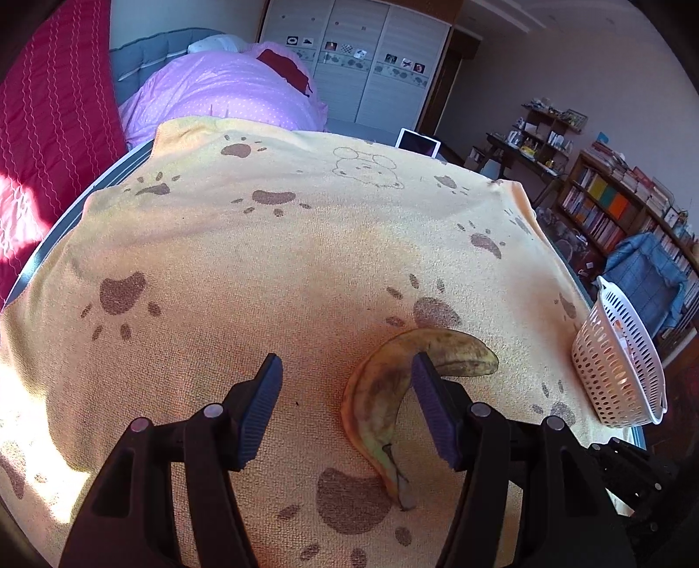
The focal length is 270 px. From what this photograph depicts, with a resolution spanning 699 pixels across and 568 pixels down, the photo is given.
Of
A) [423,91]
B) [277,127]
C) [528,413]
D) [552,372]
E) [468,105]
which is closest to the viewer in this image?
[528,413]

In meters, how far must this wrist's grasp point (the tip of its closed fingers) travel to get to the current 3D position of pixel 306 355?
0.033

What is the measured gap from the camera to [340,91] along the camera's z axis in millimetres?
2811

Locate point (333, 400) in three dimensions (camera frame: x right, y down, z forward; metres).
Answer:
(-0.007, 0.062, 0.140)

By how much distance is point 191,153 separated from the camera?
0.916 feet

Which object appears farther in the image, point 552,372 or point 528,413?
point 552,372

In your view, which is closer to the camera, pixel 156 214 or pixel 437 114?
pixel 156 214

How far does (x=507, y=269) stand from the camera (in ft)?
0.879

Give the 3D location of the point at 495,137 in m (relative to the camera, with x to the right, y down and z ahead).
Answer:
(1.623, -1.655, 2.281)

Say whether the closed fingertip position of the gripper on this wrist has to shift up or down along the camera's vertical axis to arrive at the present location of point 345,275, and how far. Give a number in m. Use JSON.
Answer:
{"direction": "up", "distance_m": 0.044}

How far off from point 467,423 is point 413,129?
3930mm

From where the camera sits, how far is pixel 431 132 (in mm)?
4551

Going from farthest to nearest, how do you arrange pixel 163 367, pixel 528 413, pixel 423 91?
pixel 423 91, pixel 528 413, pixel 163 367

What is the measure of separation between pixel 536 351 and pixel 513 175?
3307mm

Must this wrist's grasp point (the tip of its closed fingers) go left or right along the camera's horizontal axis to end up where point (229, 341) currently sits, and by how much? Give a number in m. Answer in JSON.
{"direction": "left", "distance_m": 0.069}

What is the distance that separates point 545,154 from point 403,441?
304.6 cm

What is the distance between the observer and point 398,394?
0.422 feet

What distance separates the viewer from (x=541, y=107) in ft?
5.994

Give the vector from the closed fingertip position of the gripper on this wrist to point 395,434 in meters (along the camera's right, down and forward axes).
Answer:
(0.027, 0.047, 0.002)

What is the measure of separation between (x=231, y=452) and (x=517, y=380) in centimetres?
20.7

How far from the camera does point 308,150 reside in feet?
1.125

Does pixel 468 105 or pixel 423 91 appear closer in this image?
pixel 423 91

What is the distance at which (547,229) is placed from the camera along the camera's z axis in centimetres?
156.5

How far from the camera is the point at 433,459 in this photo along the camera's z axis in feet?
0.413

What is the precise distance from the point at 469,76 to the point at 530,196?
118.58 inches

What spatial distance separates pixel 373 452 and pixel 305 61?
151.07 inches

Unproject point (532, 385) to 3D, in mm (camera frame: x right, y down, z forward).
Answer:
(156, 82, 176)
